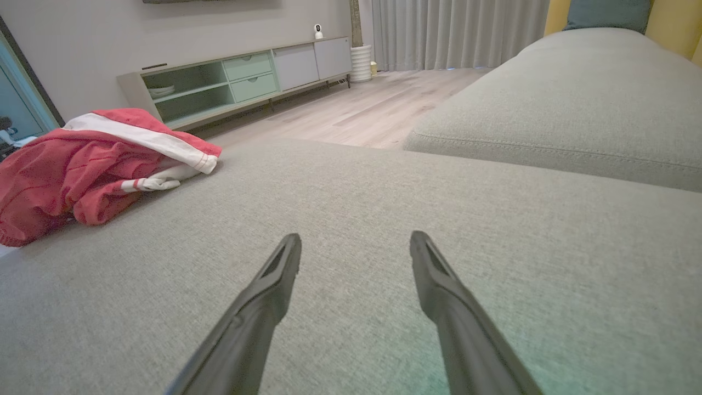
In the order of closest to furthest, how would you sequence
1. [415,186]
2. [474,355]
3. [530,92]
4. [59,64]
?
1. [474,355]
2. [415,186]
3. [530,92]
4. [59,64]

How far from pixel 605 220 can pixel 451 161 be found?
14.5cm

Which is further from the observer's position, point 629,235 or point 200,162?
point 200,162

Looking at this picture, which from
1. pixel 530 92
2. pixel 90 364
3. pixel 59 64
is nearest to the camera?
pixel 90 364

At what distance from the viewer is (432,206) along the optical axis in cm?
19.9

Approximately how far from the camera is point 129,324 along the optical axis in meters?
0.153

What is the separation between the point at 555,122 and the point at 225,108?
2.140 metres

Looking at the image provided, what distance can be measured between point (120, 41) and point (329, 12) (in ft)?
6.755

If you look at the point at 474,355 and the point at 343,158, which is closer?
the point at 474,355

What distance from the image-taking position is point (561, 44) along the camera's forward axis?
1063mm

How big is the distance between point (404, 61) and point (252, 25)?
2006 millimetres

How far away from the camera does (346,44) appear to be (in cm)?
275.6

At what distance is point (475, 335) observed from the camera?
6.4 cm

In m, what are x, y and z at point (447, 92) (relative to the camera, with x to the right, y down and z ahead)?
(0.777, -1.027, 2.177)

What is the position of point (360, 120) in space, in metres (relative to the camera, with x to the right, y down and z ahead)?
(0.062, -0.661, 1.810)

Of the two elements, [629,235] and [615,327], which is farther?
[629,235]

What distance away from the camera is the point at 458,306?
72 millimetres

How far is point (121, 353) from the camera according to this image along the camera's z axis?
13.8cm

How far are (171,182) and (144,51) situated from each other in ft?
7.153

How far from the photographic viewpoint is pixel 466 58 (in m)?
3.087

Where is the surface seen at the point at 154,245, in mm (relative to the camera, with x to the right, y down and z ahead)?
(-160, 21, 217)

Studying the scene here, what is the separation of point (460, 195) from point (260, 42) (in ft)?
9.250

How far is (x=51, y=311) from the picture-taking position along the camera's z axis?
177 mm
